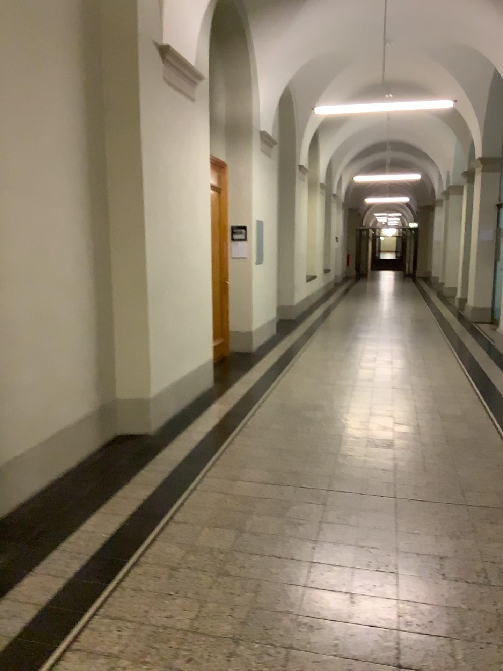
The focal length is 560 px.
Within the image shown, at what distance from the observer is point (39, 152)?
331cm

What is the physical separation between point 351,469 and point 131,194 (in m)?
2.53

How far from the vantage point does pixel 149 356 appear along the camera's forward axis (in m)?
4.48

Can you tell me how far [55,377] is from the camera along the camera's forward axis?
3588 millimetres

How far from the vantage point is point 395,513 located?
3.13m

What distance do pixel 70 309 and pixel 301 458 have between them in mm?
1886

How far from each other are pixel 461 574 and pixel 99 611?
1.61 m

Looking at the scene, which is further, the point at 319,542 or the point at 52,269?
the point at 52,269

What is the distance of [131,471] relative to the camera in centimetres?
374

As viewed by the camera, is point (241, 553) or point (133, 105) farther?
point (133, 105)

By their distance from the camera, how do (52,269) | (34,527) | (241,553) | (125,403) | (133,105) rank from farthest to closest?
1. (125,403)
2. (133,105)
3. (52,269)
4. (34,527)
5. (241,553)

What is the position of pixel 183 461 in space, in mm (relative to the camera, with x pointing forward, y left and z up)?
(3895, 466, -925)

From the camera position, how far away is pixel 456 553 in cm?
274

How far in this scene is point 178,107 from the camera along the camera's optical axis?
4.88 meters

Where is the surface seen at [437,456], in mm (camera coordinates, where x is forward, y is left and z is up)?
(3941, -1316, -899)

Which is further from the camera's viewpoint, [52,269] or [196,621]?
[52,269]

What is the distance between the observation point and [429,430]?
4.45m

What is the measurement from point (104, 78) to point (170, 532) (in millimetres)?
3121

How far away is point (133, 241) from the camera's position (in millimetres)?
4254

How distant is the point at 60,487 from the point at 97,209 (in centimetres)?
195

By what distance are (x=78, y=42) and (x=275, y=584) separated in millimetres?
3517

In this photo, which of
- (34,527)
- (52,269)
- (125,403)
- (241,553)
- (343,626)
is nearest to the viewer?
(343,626)

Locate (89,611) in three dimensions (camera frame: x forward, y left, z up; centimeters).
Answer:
(231, 67, -117)
